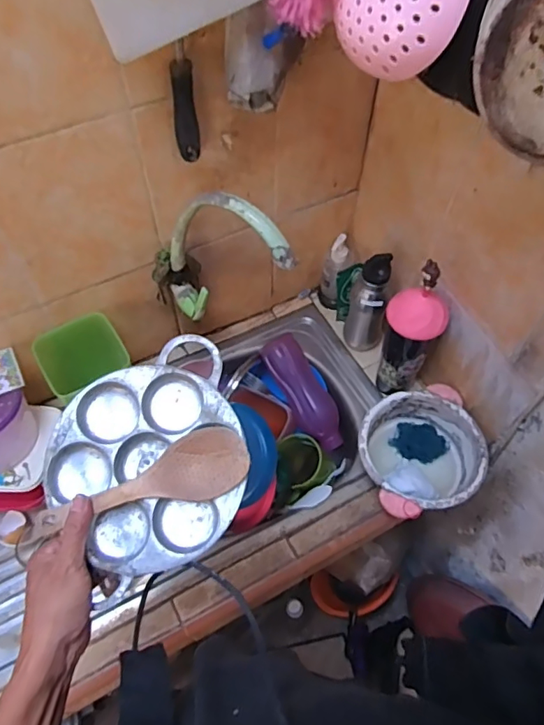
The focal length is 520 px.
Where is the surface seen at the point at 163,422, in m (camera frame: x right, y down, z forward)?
(-0.108, 0.060, 0.510)

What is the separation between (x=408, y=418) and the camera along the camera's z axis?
896 millimetres

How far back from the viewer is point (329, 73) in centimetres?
70.2

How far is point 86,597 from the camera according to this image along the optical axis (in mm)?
430

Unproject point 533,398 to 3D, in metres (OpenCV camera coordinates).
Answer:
(0.357, 0.050, 0.710)

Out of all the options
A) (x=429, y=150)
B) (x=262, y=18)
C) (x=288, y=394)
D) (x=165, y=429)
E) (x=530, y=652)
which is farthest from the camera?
(x=288, y=394)

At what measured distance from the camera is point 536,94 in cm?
41.6

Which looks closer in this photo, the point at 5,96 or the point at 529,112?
the point at 529,112

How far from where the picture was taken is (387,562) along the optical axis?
1.130 meters

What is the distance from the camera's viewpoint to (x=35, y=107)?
0.561 meters

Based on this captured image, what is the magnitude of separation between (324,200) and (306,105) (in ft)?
0.587

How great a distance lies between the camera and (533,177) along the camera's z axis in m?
0.577

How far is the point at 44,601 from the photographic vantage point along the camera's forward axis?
41.9 cm

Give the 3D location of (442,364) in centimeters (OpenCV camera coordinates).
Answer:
(28.8, 0.5, 87.8)

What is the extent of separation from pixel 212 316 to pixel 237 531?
1.281ft

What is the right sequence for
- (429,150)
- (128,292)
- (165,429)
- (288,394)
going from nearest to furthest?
(165,429) < (429,150) < (128,292) < (288,394)

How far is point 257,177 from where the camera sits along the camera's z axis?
2.543ft

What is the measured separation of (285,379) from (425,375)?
248mm

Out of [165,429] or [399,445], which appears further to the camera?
[399,445]

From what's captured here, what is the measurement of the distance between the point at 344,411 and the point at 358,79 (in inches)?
20.98

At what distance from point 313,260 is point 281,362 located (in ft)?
0.679

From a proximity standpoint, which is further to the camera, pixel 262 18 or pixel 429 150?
pixel 429 150

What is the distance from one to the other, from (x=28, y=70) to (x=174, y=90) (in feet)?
0.508
